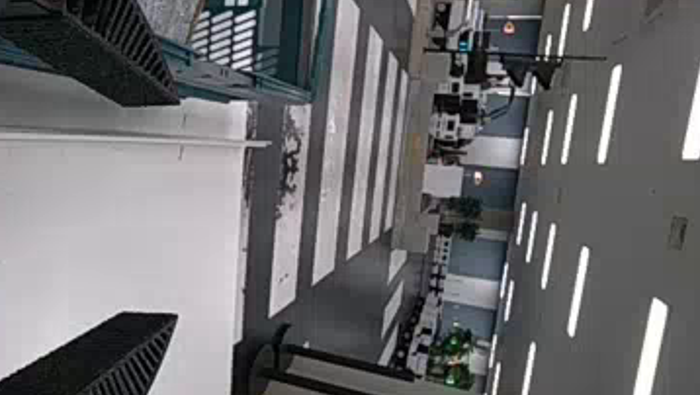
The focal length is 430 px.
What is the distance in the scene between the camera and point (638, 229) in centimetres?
426.9

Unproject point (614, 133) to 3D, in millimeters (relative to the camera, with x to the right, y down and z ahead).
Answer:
(3252, -781, 5397)

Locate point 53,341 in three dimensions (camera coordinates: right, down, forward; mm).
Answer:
(-249, 121, 337)

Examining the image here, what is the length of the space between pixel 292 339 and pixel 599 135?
527.1cm

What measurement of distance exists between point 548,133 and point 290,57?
10480 millimetres

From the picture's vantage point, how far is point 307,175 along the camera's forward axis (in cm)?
289.7

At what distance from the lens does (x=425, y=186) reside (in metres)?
8.625

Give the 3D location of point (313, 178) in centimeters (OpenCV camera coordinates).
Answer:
(-26.2, -13.1, 301.5)

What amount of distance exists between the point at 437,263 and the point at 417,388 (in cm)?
1144.4

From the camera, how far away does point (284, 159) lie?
249.9 cm

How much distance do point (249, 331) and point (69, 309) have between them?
210.3 cm

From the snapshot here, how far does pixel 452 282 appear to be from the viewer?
45.686 feet

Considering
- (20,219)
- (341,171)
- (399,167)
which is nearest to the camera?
(20,219)

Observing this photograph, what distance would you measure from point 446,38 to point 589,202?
309.5 cm

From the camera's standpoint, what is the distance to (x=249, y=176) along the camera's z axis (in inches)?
83.93

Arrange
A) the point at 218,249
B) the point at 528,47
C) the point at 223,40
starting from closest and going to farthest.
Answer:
1. the point at 223,40
2. the point at 218,249
3. the point at 528,47

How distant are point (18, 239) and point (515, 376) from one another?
10.565 metres

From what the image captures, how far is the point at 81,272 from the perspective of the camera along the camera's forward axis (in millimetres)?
357

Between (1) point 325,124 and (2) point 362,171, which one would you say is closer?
(1) point 325,124

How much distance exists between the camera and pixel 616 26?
19.432ft

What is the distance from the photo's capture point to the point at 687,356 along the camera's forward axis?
309.5cm

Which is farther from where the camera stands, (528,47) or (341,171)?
(528,47)
